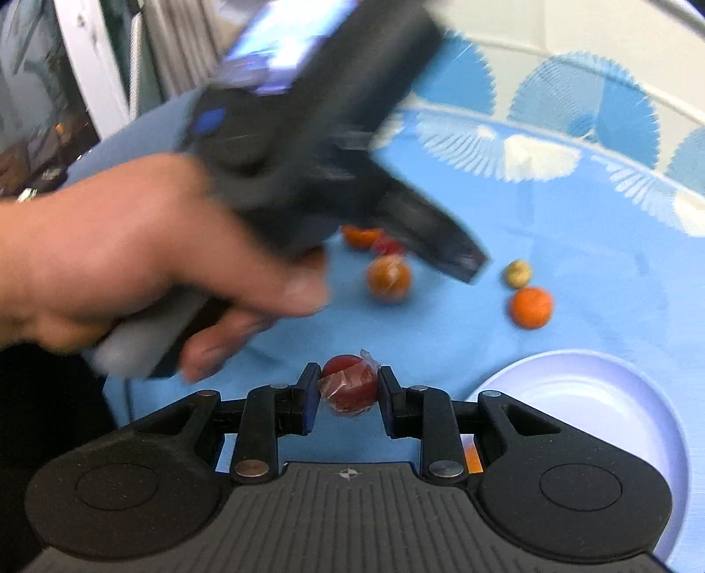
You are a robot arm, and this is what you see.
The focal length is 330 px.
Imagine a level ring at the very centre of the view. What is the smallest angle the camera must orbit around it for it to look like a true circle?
About 42°

